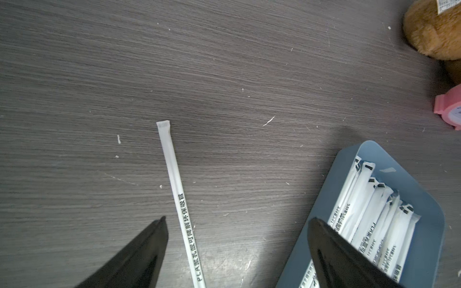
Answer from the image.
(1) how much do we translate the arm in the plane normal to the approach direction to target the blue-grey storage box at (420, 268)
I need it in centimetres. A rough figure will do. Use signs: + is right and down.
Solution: [+27, +17]
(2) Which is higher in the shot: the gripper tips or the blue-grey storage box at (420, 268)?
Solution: the gripper tips
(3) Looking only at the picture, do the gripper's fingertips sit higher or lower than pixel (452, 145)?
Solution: lower
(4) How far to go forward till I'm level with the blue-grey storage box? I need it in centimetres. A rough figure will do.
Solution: 6
